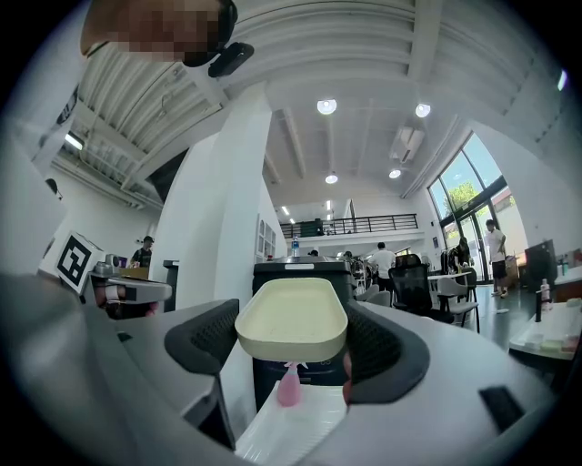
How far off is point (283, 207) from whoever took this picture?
664.8 centimeters, roughly.
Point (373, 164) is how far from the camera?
Roughly 479.4 centimeters.
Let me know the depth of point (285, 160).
Approximately 530.9 centimeters.
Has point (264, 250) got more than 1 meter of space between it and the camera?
yes
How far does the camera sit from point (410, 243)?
It's 508.8 centimeters away.
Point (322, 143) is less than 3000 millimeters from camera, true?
no
